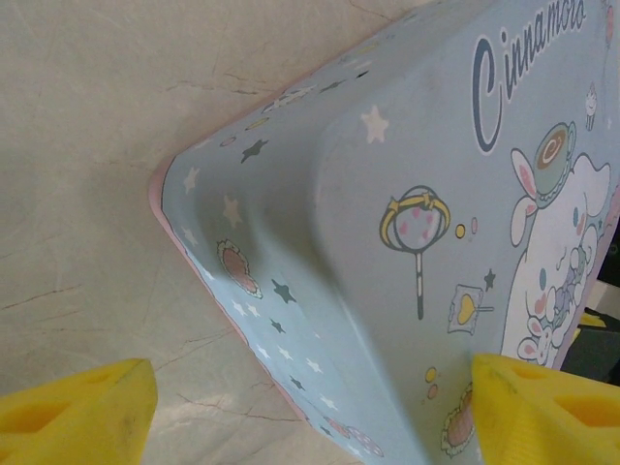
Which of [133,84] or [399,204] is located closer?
[399,204]

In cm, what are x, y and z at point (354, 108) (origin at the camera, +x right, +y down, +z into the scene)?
(0.9, -2.2, 6.5)

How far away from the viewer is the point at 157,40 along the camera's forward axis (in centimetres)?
10.8

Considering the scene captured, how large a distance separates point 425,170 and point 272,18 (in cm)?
9.2

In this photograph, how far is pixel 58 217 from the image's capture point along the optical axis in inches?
3.79

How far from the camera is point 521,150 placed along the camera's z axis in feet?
0.335

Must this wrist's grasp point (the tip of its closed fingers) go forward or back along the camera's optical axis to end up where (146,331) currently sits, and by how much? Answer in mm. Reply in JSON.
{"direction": "forward", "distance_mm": 21}

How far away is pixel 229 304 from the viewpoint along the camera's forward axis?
11.7 cm

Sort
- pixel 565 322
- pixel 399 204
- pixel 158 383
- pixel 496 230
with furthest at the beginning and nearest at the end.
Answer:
pixel 565 322, pixel 158 383, pixel 496 230, pixel 399 204

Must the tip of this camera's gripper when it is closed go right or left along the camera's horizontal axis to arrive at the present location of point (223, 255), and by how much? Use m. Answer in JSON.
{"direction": "left", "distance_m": 0.020}

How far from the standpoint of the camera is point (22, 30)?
88 millimetres

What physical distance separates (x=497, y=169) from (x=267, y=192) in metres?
0.061

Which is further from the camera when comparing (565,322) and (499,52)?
(565,322)

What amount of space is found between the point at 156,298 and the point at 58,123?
54mm

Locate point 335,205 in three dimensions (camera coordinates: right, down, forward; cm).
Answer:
(0.5, -0.5, 6.2)

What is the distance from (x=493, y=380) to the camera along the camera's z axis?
0.263ft

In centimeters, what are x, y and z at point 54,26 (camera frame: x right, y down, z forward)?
(-6.1, -5.1, 9.2)

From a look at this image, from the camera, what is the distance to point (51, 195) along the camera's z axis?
95mm

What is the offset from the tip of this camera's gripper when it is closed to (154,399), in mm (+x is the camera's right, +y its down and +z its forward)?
(-38, 7, 2)

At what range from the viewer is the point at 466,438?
9.5 cm

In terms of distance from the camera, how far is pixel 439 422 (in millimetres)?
87

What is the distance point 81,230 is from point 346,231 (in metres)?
0.075

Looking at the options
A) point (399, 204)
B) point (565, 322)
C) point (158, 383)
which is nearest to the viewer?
point (399, 204)

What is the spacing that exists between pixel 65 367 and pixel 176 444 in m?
0.046

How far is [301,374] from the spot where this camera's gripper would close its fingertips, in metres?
0.017

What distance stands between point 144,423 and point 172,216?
0.052m
